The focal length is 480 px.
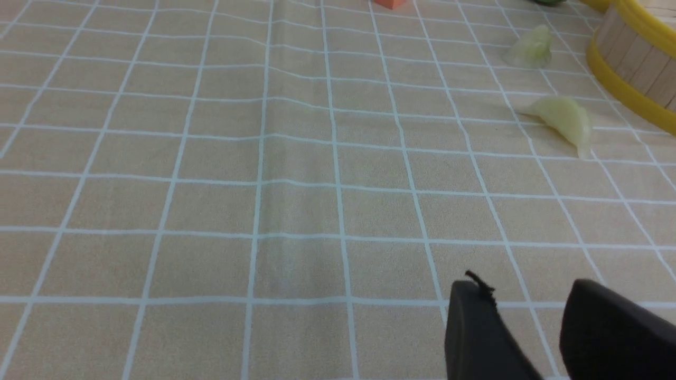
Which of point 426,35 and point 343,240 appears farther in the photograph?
point 426,35

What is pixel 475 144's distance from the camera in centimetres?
33.7

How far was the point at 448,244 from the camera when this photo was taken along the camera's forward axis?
0.27m

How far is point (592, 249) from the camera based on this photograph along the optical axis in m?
0.28

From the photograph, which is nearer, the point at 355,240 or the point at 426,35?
the point at 355,240

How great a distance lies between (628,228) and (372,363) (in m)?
0.19

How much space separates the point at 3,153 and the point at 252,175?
0.14 metres

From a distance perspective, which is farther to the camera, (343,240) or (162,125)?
(162,125)

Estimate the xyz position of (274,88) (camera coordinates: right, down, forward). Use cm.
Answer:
(-4.8, -7.8, 34.8)

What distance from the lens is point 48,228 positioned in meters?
0.24

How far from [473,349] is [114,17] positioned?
0.41m

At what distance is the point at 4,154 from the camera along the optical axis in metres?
0.27

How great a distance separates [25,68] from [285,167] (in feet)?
0.64

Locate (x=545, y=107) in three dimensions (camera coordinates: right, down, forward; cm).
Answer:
(16.2, -7.0, 38.0)

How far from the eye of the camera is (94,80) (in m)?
0.33

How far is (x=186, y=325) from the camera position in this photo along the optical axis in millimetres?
215

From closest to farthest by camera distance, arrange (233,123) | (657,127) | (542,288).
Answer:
(542,288) → (233,123) → (657,127)

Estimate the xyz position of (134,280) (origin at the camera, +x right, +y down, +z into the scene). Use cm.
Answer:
(-9.8, 4.0, 22.7)

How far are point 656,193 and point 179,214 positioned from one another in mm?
310

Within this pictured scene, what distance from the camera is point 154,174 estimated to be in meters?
0.28

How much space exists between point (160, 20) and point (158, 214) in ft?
0.69

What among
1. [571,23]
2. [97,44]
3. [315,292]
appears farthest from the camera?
[571,23]

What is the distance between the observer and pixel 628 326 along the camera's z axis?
0.09 m
